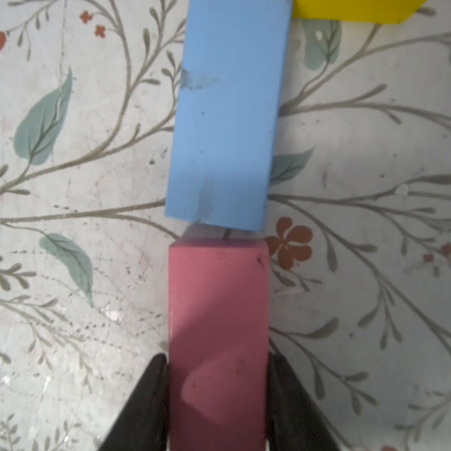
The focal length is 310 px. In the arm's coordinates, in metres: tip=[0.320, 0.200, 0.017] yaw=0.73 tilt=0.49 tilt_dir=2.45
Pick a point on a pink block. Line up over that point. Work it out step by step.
Pink block: at (217, 350)
Where the gripper would land: (223, 371)
Gap right in the image ≈ -0.001 m
Gap up in the image ≈ 0.009 m
Image right, in the arm's axes = (cos(yaw), sin(yaw)) = (cos(0.73), sin(0.73)) = (0.745, 0.667)
Image up, in the arm's axes = (-sin(yaw), cos(yaw)) = (-0.667, 0.745)
Move = gap right * image right + gap up * image up = -0.001 * (0.745, 0.667) + 0.009 * (-0.667, 0.745) = (-0.007, 0.006) m
Target = tip + move = (0.320, 0.200) + (-0.007, 0.006) = (0.313, 0.206) m
Distance to move = sqrt((-0.007)^2 + 0.006^2) = 0.009 m
Lined up before moving (within 0.02 m)? 0.009 < 0.02, so yes
